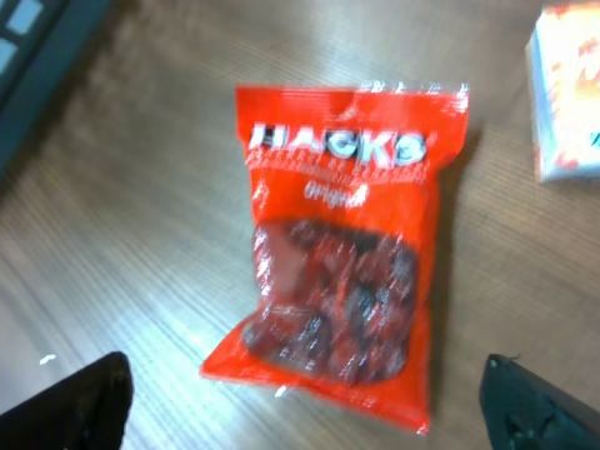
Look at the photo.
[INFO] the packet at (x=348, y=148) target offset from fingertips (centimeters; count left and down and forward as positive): [-2.0, -2.3, 12.2]
